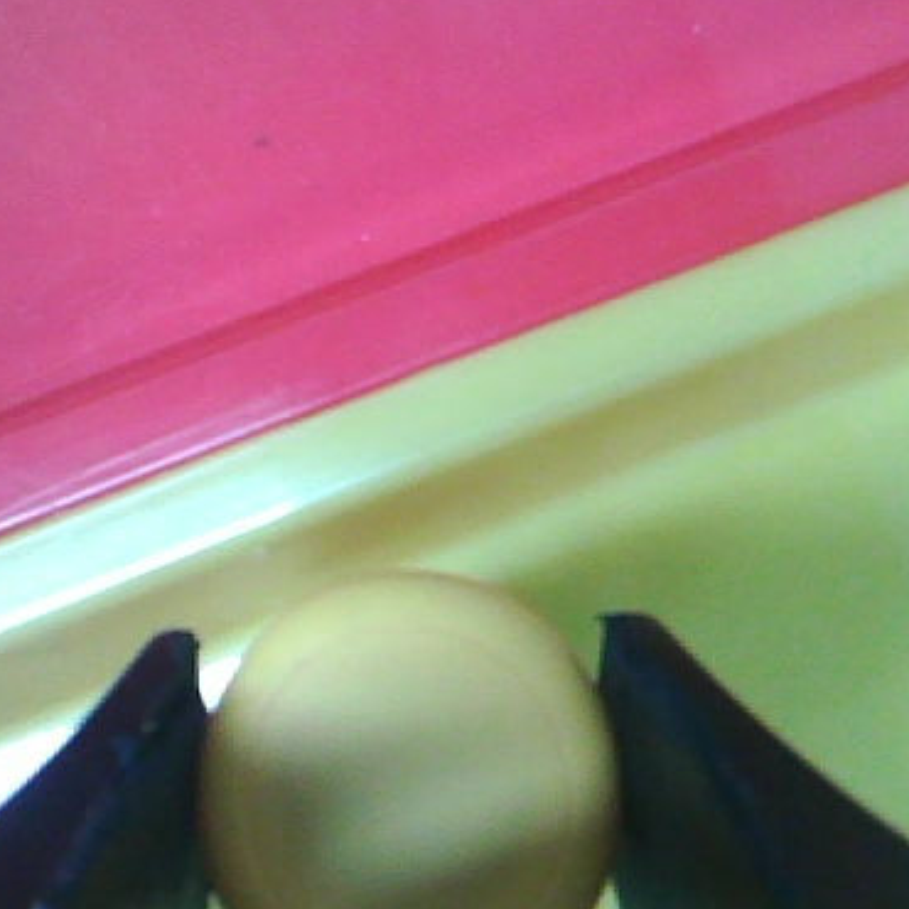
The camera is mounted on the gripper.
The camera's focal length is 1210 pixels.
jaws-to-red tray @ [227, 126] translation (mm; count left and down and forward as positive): [33, -40, 115]
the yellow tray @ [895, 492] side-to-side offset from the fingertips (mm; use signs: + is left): -76
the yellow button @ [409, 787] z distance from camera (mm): 99
